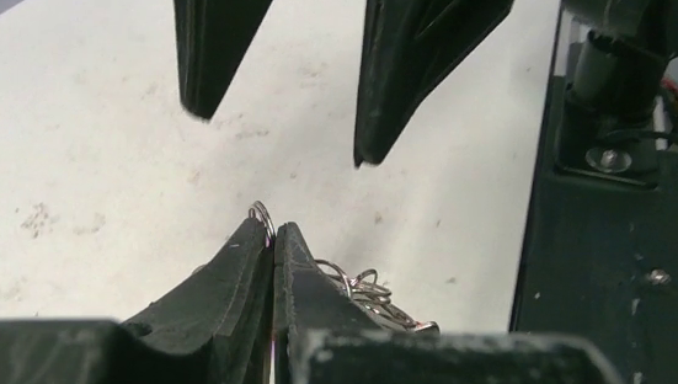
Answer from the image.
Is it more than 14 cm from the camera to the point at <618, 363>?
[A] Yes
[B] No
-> A
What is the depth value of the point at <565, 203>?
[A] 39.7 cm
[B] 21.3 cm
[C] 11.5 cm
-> A
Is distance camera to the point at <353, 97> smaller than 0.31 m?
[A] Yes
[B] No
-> B
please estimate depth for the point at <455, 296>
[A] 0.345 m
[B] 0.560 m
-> A
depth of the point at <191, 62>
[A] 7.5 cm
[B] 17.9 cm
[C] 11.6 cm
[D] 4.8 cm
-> B
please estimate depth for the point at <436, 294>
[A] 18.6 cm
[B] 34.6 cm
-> B
